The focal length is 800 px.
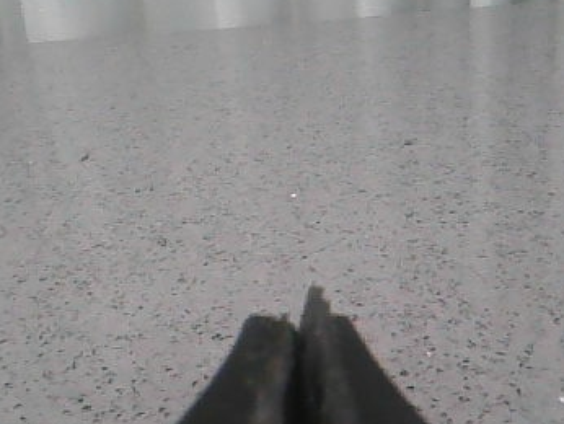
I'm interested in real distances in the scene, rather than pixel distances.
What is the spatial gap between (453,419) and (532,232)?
12.3 cm

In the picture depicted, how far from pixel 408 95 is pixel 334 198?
0.16m

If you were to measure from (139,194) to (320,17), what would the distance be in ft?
1.38

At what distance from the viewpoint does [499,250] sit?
1.044 feet

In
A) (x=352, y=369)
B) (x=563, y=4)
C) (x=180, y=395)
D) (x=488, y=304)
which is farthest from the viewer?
(x=563, y=4)

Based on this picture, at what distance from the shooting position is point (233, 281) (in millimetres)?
312

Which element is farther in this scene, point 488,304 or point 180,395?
point 488,304

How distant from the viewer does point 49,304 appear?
308 millimetres

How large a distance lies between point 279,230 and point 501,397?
0.14m

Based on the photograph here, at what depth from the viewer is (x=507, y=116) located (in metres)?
0.46

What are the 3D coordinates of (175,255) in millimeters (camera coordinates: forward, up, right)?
(335, -18, -45)

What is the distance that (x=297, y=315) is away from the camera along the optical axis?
0.29 m

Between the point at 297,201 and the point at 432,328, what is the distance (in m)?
0.12

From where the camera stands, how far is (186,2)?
746 millimetres

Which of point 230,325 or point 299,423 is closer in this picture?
point 299,423

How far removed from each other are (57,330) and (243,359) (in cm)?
20.4

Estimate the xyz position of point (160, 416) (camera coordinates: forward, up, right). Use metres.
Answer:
(0.244, -0.061, -0.036)

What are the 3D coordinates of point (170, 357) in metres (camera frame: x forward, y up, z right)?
(0.270, -0.049, -0.037)

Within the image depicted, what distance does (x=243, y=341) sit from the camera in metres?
0.11

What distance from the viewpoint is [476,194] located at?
367 mm

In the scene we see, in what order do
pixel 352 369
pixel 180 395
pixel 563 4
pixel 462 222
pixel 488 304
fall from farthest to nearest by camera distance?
pixel 563 4 > pixel 462 222 > pixel 488 304 > pixel 180 395 > pixel 352 369

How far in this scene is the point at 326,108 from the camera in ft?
1.64

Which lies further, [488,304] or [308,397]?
[488,304]
